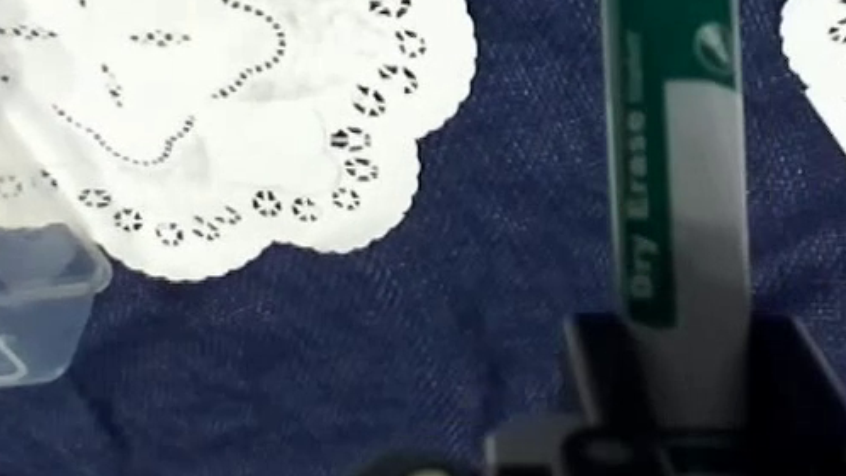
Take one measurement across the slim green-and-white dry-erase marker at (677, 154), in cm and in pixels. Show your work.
Physical span ≈ 1.8 cm
Endpoints: (609, 158), (743, 152)
Apparent span = √((743 − 609)² + (158 − 152)²) = 134 px
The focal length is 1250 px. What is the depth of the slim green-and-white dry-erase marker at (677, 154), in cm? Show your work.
Distance from the camera = focal length × physical span / apparent span = 1250 × 1.8 / 134 = 16.8 cm
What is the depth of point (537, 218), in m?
0.489
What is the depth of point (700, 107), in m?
0.166
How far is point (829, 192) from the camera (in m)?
0.472
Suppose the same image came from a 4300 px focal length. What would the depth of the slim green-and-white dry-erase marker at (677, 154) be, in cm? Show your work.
Distance from the camera = focal length × physical span / apparent span = 4300 × 1.8 / 134 = 57.8 cm
